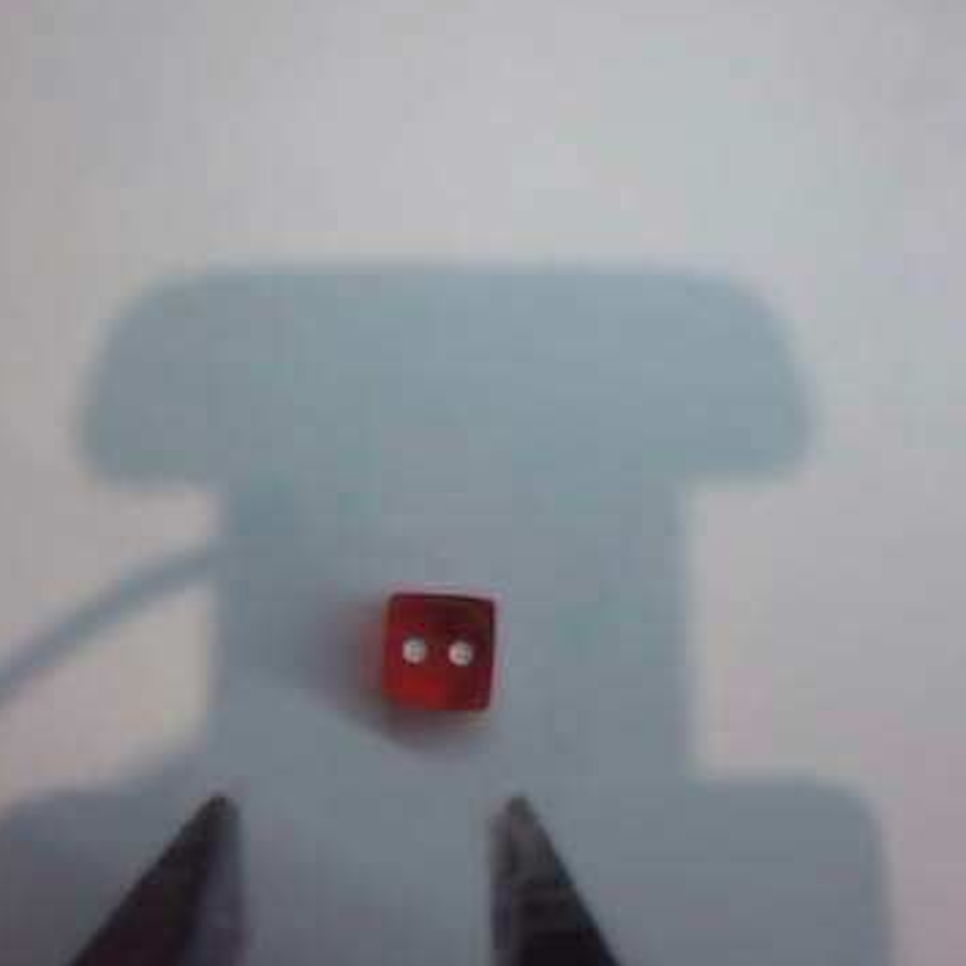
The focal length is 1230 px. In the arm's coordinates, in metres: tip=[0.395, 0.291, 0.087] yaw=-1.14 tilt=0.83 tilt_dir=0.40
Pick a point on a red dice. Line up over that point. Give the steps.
Red dice: pixel (442, 638)
Going straight down, the gripper lands at: (394, 756)
Offset right in the picture ≈ 0.005 m
Offset up in the picture ≈ 0.013 m
Picture right, in the arm's axes = (cos(yaw), sin(yaw)) = (cos(-1.14), sin(-1.14)) = (0.418, -0.909)
Picture up, in the arm's axes = (-sin(yaw), cos(yaw)) = (0.909, 0.418)
Move = offset right × picture right + offset up × picture up = 0.005 × (0.418, -0.909) + 0.013 × (0.909, 0.418) = (0.014, 0.001) m
New position = tip + move = (0.395, 0.291) + (0.014, 0.001) = (0.409, 0.292) m
Distance to move = √(0.014² + 0.001²) = 0.014 m
Lined up to begin with (within 0.02 m)? 0.014 < 0.02, so yes
